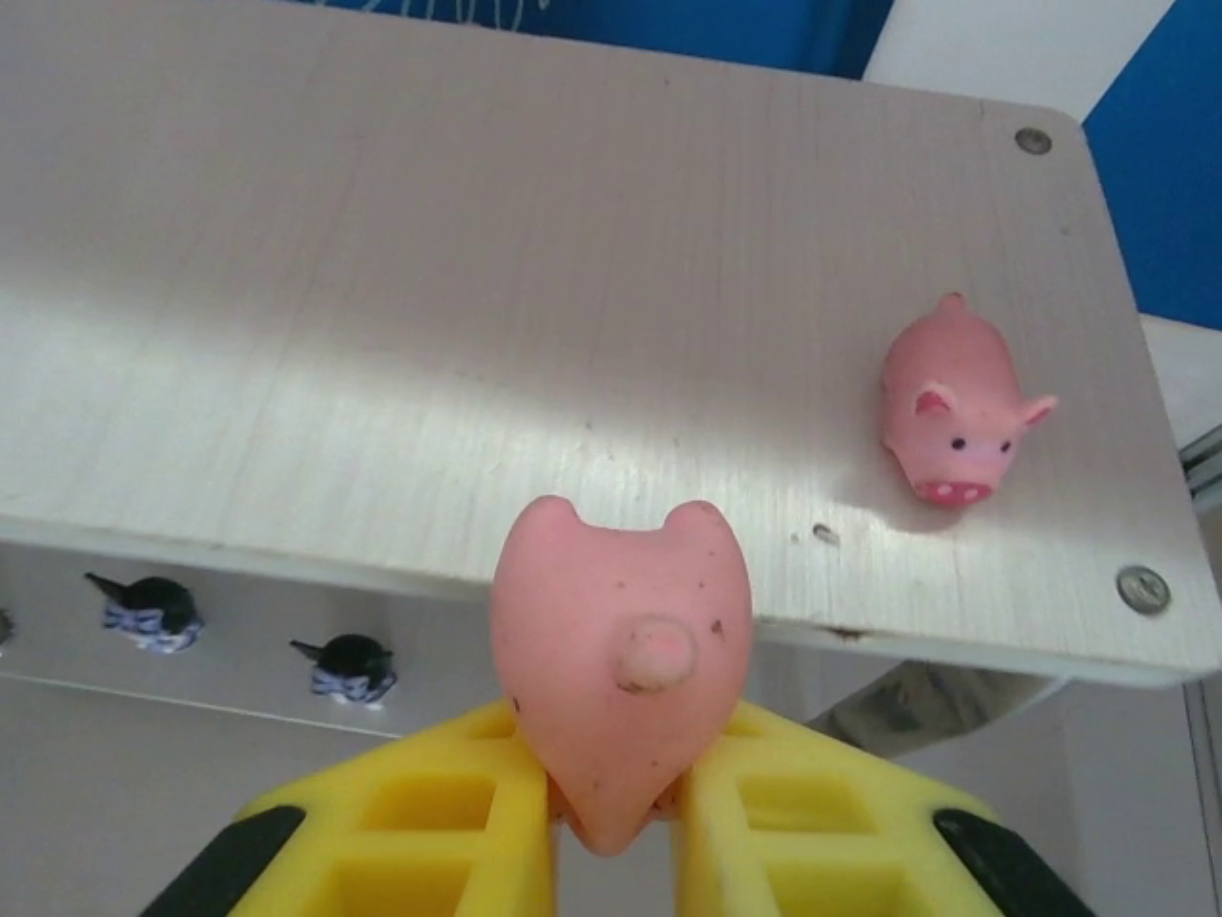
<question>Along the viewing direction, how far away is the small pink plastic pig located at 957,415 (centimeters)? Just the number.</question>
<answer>16.7</answer>
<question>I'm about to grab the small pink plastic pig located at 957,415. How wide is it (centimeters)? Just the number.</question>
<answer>3.4</answer>
